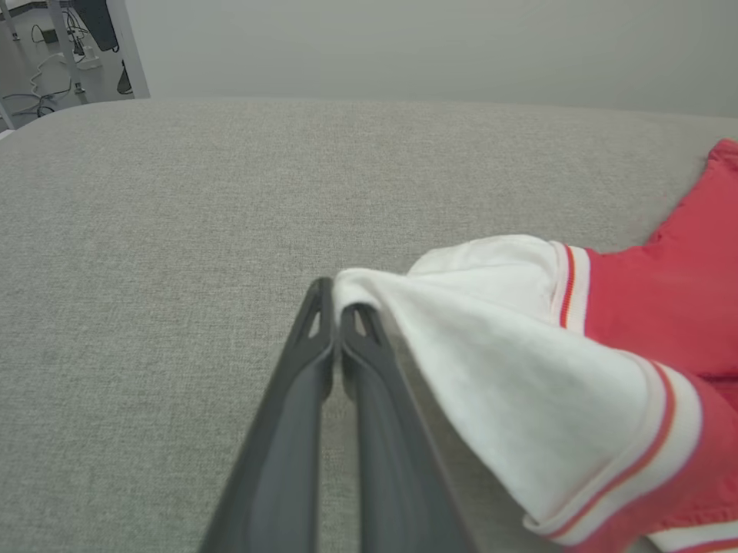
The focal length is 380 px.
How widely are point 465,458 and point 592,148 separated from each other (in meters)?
0.302

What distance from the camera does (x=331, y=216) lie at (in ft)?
0.788

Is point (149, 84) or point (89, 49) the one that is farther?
point (89, 49)

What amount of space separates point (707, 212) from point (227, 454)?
1.106 ft

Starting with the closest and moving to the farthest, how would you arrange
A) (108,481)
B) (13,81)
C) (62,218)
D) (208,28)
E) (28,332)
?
1. (108,481)
2. (28,332)
3. (62,218)
4. (208,28)
5. (13,81)

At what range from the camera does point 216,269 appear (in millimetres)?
203

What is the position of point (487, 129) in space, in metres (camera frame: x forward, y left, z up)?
(0.352, -0.108, 0.135)

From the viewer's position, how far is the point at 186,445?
0.147 m

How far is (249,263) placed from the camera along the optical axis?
0.684 ft

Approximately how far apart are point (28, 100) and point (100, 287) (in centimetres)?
163.7

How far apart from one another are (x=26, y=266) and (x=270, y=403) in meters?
0.224

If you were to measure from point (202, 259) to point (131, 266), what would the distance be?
1.60 inches

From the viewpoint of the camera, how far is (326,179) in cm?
26.7

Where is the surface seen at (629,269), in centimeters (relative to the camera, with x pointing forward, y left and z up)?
(22.8, -14.7, 0.4)

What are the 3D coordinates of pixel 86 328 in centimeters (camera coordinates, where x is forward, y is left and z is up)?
(17.2, 14.2, -2.6)

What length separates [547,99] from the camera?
2.188ft

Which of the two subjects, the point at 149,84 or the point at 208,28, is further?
the point at 149,84

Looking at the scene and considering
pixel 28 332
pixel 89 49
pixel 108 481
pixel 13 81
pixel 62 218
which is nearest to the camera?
pixel 108 481

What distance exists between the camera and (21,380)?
152mm

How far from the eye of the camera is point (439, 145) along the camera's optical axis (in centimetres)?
31.8

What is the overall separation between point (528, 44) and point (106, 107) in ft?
2.015

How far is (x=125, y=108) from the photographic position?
0.357m

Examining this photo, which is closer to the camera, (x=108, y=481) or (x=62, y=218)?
(x=108, y=481)
